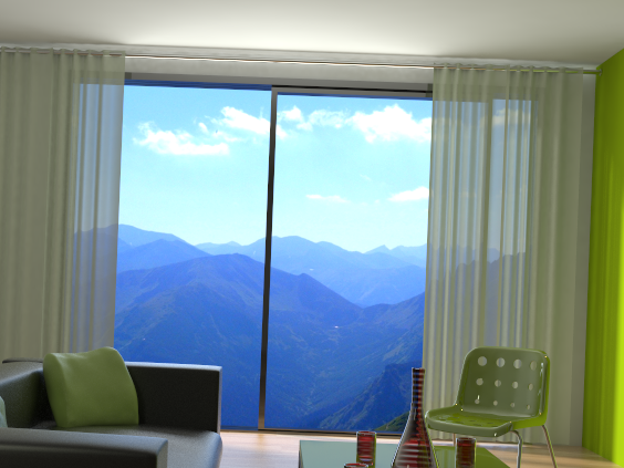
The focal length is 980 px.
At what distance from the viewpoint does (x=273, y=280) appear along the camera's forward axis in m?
13.0

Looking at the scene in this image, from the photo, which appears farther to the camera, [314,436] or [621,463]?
[314,436]

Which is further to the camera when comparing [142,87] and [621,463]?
[142,87]

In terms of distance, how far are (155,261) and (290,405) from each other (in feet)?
8.57

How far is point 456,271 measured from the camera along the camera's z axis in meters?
6.78

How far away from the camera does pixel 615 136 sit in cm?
650

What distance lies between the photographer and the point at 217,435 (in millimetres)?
4332

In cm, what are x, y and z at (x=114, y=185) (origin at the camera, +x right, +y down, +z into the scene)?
(-135, -33, 670)

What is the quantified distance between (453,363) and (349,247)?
638 centimetres

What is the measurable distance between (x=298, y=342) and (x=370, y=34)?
7233mm

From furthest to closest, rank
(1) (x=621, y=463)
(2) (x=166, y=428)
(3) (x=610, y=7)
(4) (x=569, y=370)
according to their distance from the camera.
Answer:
(4) (x=569, y=370)
(1) (x=621, y=463)
(3) (x=610, y=7)
(2) (x=166, y=428)

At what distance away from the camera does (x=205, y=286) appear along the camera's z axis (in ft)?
42.4

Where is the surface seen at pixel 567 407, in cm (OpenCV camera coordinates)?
(173, 118, 670)

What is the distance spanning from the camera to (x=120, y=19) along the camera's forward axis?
20.0 feet

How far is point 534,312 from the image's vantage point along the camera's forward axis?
6741mm

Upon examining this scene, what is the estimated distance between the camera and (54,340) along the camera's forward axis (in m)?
6.63

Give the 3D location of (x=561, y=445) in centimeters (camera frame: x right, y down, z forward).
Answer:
(173, 147, 683)

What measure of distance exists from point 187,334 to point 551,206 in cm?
704

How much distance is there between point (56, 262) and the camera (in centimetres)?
665

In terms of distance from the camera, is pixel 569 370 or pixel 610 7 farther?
pixel 569 370

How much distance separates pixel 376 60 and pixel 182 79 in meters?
1.36

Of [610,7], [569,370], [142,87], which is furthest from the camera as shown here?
[142,87]

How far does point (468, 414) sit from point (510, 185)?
233 cm
